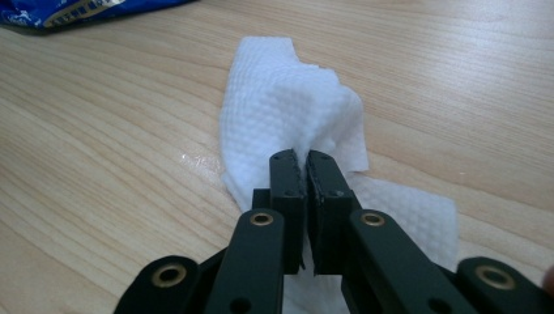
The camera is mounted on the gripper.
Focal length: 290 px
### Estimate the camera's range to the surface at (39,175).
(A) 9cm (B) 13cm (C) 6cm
B

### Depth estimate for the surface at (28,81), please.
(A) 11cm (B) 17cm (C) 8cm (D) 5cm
B

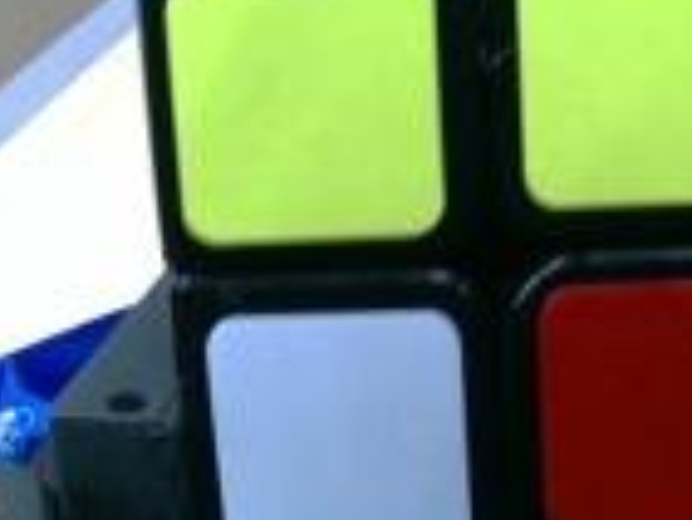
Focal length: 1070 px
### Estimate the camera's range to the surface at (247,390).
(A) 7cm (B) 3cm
A

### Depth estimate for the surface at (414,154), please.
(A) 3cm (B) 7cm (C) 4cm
B

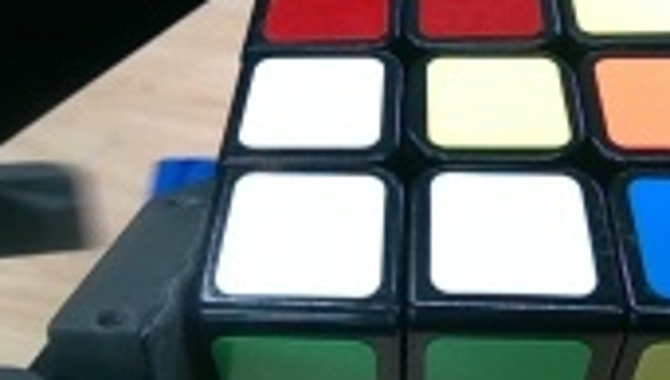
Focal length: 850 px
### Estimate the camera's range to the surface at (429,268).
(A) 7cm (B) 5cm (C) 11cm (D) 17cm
A

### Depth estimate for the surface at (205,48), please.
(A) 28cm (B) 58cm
B

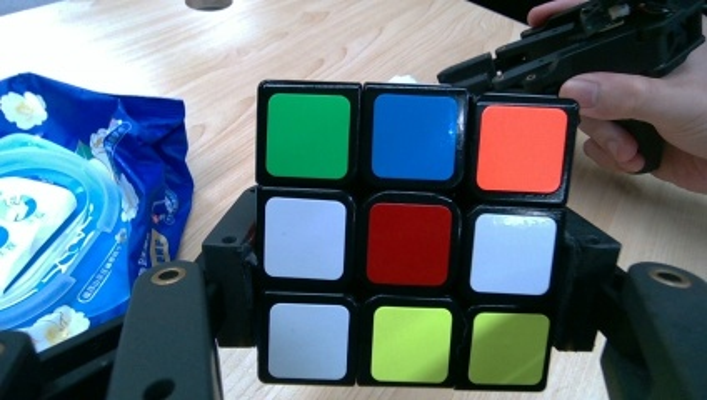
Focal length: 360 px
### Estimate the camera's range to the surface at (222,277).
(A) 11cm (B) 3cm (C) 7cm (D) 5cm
C

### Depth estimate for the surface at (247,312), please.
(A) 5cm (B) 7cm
B

